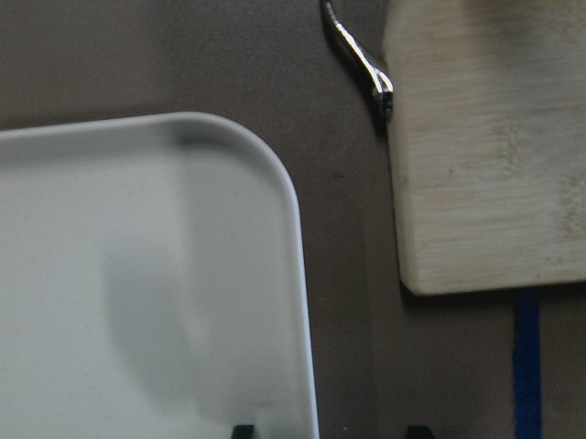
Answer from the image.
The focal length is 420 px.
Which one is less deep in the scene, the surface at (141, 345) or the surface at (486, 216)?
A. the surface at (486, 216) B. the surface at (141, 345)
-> A
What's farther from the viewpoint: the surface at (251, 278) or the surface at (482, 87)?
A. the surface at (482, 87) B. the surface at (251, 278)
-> B
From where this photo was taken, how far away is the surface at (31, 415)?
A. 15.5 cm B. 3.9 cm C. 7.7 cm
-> A
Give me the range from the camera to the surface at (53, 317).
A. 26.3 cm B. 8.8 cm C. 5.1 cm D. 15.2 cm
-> D
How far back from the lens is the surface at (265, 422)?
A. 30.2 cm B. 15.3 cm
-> B
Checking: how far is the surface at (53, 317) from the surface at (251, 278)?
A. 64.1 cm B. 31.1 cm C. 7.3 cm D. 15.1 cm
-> C
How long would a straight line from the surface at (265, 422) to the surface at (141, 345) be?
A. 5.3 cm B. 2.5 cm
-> A
